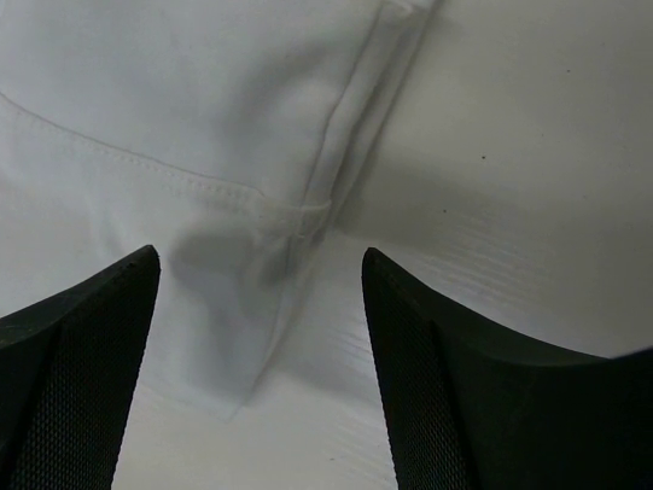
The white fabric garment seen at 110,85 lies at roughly 6.3 inches from the camera.
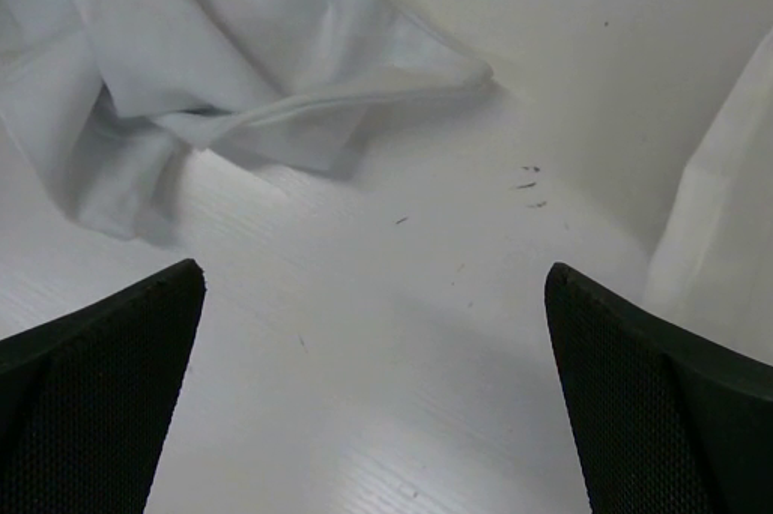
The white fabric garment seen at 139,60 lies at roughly 11.9 inches from the camera.
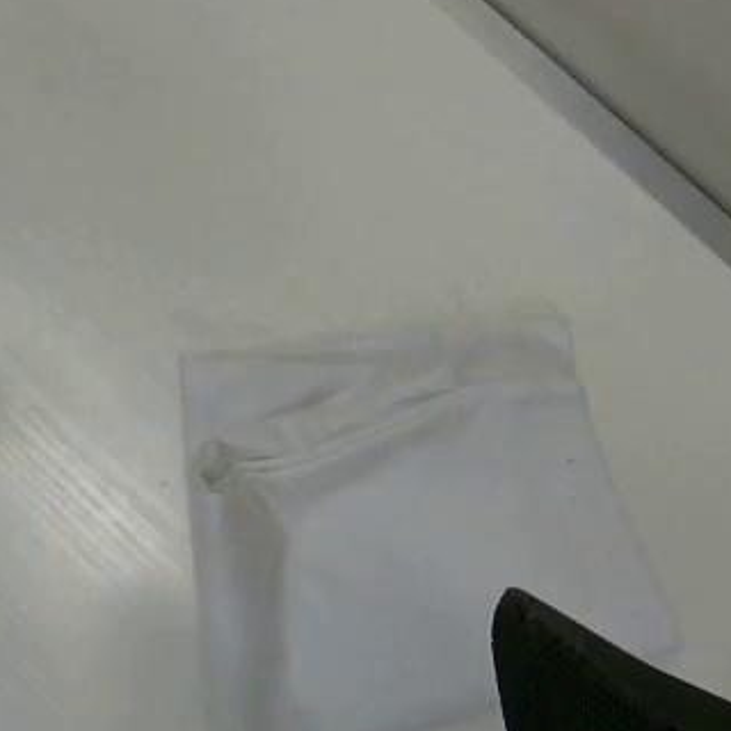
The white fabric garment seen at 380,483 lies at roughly 15.8 inches from the camera.
